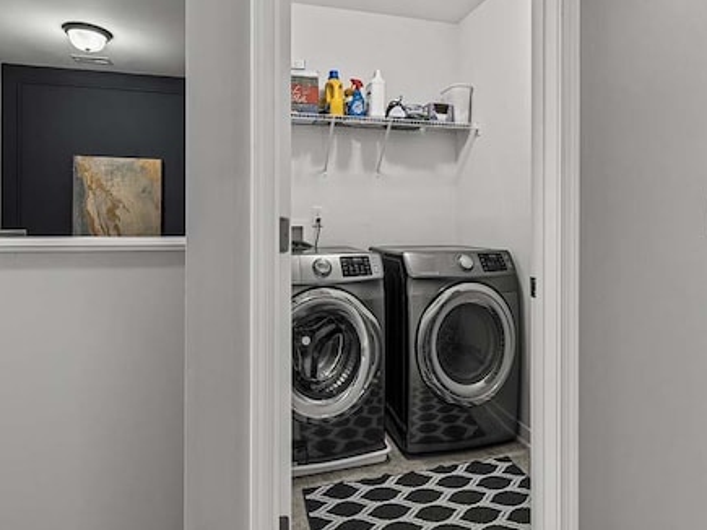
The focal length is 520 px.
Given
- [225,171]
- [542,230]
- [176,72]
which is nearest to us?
[225,171]

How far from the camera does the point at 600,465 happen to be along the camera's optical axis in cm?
150

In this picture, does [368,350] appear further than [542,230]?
Yes

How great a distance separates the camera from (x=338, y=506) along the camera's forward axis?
2201mm

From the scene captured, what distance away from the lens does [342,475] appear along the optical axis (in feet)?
8.10

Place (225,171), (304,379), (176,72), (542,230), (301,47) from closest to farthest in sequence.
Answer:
(225,171), (542,230), (176,72), (304,379), (301,47)

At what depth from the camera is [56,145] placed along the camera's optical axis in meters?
2.05

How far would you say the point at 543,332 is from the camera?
1462 mm

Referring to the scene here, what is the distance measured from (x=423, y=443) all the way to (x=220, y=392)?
5.29 feet

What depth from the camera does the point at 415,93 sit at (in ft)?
11.0

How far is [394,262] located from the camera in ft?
8.86

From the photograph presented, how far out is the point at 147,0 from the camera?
1.92m

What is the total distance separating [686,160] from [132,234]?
187 centimetres

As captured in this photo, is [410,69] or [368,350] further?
[410,69]

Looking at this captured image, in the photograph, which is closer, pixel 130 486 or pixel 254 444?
pixel 254 444

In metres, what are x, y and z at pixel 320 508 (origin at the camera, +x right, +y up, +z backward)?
(-0.13, -0.99, -2.19)

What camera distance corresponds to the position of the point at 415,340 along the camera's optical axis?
8.30 ft

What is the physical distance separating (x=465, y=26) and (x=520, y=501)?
108 inches

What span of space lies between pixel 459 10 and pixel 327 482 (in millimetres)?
2790

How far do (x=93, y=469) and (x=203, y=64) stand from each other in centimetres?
119

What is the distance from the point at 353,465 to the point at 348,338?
0.60 meters

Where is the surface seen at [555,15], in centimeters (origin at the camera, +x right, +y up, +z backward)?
(55, 68, -137)

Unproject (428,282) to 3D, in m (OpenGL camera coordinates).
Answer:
(0.37, -0.08, -2.56)
